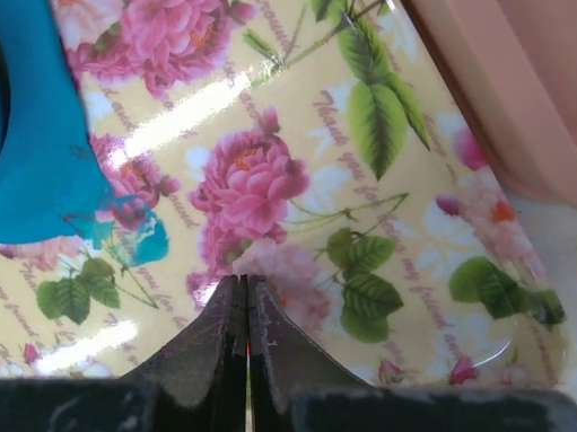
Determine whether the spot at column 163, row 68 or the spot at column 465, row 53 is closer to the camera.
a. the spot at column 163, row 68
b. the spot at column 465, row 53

b

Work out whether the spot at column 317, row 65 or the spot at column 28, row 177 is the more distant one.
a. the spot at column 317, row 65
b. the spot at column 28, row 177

b

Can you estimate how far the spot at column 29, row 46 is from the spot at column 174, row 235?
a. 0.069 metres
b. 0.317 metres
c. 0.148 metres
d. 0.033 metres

a

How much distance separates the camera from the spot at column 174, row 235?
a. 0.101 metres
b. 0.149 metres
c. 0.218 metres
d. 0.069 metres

b

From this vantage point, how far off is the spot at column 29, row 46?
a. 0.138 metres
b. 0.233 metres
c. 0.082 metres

a

